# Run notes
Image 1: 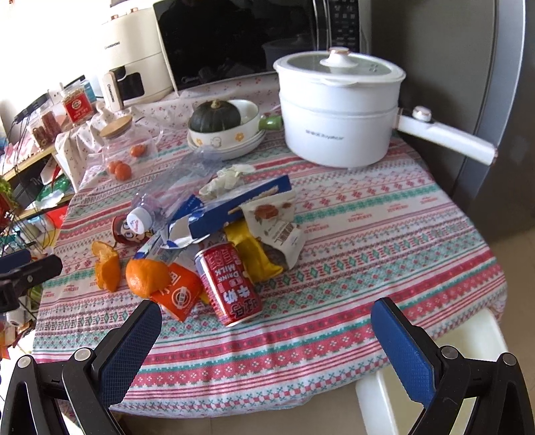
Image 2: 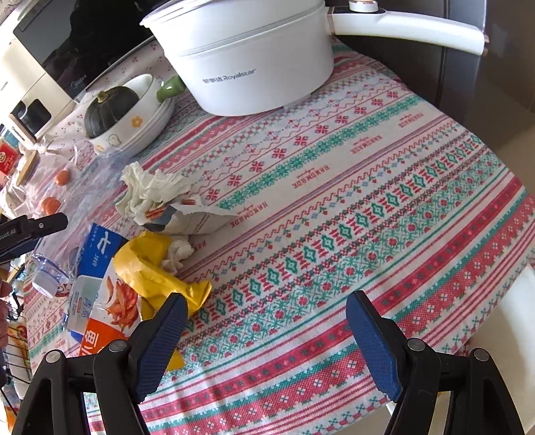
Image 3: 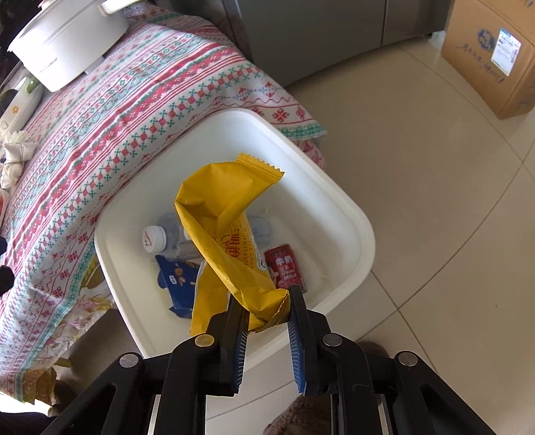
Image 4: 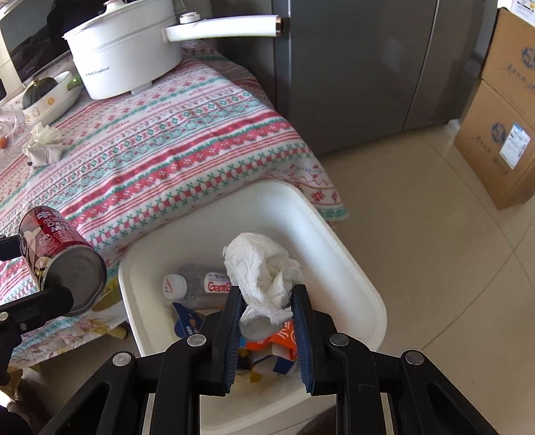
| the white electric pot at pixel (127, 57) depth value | 0.293 m |
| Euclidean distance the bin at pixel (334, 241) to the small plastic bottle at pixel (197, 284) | 0.188 m |
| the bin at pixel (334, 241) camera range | 0.240 m |
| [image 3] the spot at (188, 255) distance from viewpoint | 0.310 m |
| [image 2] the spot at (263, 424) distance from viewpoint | 0.141 m |
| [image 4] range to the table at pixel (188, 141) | 0.265 m |
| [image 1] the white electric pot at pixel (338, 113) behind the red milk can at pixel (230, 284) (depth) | 0.099 m |
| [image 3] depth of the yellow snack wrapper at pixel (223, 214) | 0.125 m |
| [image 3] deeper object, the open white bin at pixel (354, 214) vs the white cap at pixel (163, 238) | the white cap |
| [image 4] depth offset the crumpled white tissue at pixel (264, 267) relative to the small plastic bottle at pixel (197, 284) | -0.192 m |
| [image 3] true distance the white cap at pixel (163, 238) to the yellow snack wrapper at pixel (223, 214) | 0.197 m |
